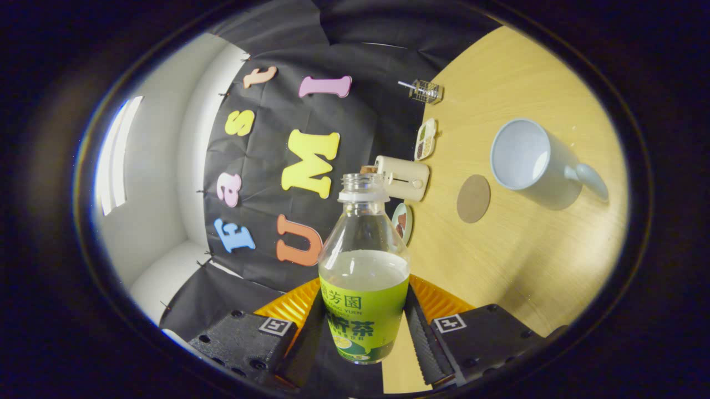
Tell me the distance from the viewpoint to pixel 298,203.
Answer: Its depth is about 833 millimetres.
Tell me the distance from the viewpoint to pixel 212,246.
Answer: Its depth is about 940 millimetres.
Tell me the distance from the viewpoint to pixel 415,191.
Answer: Its depth is about 499 millimetres.
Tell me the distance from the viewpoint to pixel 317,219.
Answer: Its depth is about 846 millimetres.
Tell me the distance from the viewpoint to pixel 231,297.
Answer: Its depth is about 812 millimetres.
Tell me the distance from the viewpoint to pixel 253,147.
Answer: Its depth is about 778 millimetres.
